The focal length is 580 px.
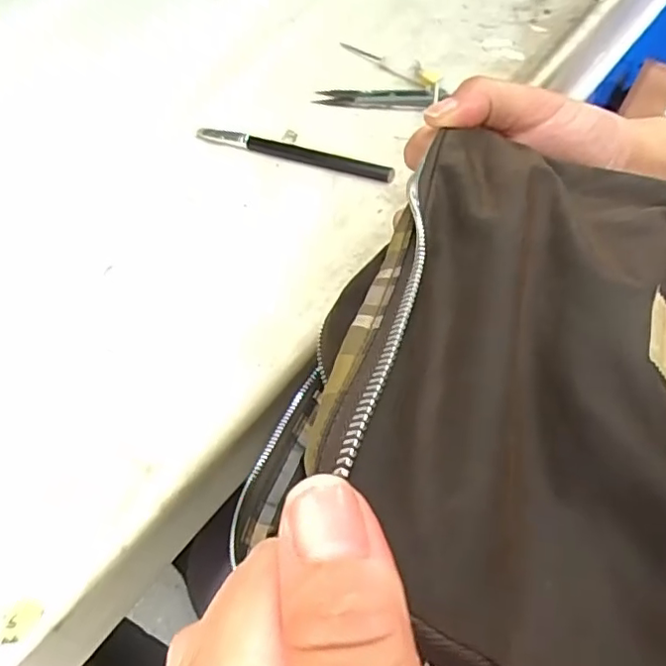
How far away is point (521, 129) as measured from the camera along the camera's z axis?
0.891ft

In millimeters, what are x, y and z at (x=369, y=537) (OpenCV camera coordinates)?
(7, 37, 105)

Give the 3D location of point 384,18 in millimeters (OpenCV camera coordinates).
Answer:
(46, -284, 521)

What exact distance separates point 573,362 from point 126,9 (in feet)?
4.70

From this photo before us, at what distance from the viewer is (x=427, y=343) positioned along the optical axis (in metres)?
0.17

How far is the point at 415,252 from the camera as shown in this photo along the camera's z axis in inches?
7.39

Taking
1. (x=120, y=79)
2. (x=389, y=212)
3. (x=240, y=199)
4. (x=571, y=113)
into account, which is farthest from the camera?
(x=120, y=79)

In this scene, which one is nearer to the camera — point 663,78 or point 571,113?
point 571,113

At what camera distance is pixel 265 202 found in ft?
1.35

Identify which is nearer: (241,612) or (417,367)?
(241,612)

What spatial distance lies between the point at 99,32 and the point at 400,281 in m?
1.47

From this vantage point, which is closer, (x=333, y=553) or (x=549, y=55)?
(x=333, y=553)

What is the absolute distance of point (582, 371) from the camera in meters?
0.17

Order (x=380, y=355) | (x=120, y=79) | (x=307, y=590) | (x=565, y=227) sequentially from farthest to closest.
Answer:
(x=120, y=79) → (x=565, y=227) → (x=380, y=355) → (x=307, y=590)

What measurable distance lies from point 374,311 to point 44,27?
4.947 ft

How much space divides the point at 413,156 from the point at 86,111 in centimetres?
147.0

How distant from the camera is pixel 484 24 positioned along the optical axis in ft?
1.84

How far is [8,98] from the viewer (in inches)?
58.18

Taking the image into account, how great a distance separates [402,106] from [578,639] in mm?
422

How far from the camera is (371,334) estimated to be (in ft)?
0.51

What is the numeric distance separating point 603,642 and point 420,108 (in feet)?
1.38

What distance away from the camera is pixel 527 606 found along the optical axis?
126mm

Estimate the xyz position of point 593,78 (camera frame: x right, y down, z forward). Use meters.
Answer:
(0.293, -0.286, 0.651)
